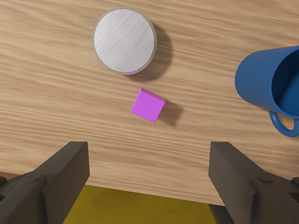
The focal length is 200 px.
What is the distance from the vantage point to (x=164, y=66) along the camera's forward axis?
301 mm

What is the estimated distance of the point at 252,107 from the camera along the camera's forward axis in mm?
318

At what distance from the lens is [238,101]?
0.32 m

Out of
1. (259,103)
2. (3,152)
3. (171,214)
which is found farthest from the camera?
(171,214)

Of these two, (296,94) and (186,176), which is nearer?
(296,94)

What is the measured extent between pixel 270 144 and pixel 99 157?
28.3 cm

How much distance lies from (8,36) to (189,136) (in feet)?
1.01

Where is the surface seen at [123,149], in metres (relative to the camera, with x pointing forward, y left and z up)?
(0.330, 0.043, -0.061)

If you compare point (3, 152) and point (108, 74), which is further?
point (3, 152)

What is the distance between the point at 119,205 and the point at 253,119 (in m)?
0.68

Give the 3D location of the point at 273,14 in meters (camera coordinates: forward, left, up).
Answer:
(0.288, -0.177, 0.139)

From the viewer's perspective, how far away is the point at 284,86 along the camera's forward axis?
1.009 ft

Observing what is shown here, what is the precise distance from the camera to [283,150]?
336 millimetres

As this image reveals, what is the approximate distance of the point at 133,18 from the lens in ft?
0.83

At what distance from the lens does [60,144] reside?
0.33m

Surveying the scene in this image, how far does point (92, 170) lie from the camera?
1.106 ft

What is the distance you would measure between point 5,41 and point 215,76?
31.2 centimetres
